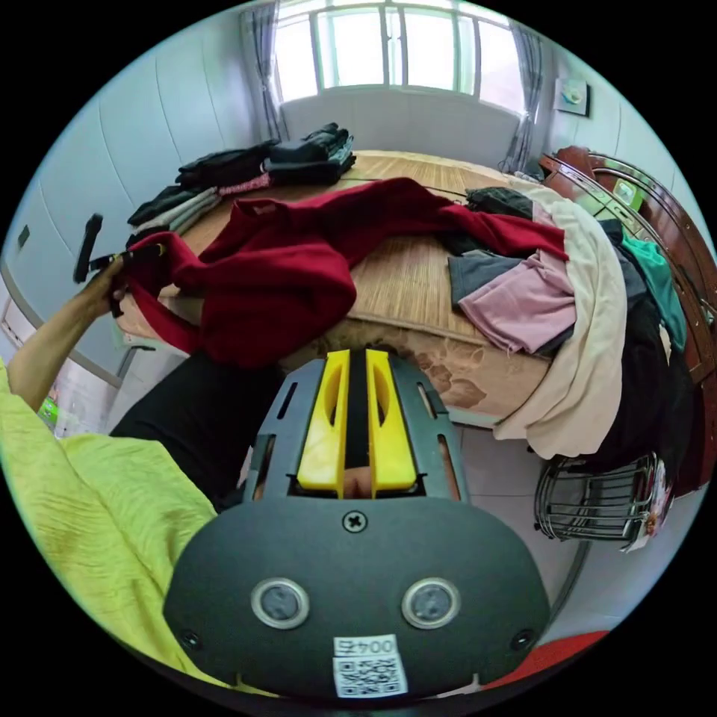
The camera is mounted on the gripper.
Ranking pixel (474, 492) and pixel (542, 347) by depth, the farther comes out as pixel (474, 492).
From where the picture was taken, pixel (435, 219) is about 19 in away.
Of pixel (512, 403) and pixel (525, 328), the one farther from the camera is pixel (512, 403).
